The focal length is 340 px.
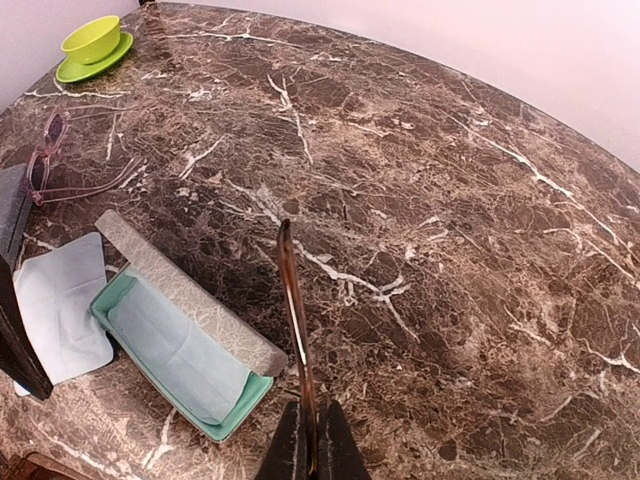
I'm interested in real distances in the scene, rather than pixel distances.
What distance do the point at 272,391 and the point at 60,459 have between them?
20.3 centimetres

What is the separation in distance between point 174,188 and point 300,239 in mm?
142

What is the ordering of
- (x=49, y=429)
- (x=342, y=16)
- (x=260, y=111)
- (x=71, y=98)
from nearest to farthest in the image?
(x=49, y=429) < (x=260, y=111) < (x=71, y=98) < (x=342, y=16)

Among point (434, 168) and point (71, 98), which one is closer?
point (434, 168)

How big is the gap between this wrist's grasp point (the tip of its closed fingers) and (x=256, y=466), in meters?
0.165

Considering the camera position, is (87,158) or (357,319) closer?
(357,319)

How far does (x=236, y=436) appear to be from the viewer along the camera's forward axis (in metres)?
0.220

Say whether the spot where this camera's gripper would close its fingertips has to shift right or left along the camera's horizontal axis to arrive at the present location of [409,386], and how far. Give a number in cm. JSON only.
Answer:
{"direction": "right", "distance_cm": 7.5}

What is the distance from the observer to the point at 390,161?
343mm

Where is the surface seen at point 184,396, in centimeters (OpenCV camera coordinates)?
(-9.4, 11.5, 22.5)

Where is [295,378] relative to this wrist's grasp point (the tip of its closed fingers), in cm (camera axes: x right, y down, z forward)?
(-1.2, 5.1, 14.8)

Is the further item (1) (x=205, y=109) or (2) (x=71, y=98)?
(2) (x=71, y=98)

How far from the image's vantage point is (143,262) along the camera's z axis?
0.639 ft

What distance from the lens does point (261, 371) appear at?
0.171 meters

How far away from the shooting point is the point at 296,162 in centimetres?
34.1

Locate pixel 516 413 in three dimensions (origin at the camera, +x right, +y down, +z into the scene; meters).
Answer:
(0.169, 0.141, 0.222)

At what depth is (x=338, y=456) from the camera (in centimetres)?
6.5

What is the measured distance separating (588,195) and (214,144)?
1.497 ft

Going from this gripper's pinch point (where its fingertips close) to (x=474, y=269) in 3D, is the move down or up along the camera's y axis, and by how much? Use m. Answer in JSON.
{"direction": "up", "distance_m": 0.026}

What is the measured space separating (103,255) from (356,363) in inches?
9.85

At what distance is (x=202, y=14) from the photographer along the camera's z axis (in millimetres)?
529

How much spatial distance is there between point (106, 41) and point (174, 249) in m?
0.418

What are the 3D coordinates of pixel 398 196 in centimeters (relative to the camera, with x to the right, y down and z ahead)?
(8.4, -4.3, 32.2)

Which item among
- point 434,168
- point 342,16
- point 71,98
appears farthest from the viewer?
point 342,16

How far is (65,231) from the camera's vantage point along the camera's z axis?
30.2cm

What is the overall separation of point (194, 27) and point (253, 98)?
0.267 meters

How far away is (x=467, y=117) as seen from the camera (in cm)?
38.3
